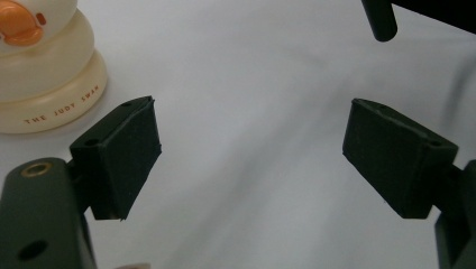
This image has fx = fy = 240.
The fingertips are 83 mm off the table.
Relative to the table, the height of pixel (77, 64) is 46 mm.
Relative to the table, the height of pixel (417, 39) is 0 mm.
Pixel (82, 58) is 46 mm above the table.
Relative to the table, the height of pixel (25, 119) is 24 mm.
